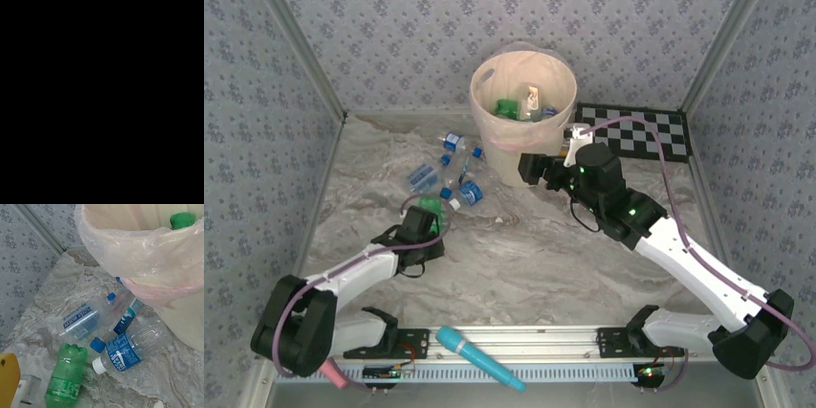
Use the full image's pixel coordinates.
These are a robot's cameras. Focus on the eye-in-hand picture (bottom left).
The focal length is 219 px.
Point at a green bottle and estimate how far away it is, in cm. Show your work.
Location: (64, 380)
Edge pixels: (51, 376), (80, 384)
Apparent size = √((80 - 51)² + (384 - 376)²) = 30 px
Actual size ≈ 6.0 cm
Depth = focal length · actual size / apparent size = 219 · 6.0 / 30 = 43.8 cm
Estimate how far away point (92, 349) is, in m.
0.508
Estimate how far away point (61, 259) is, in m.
0.833
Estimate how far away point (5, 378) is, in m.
0.084
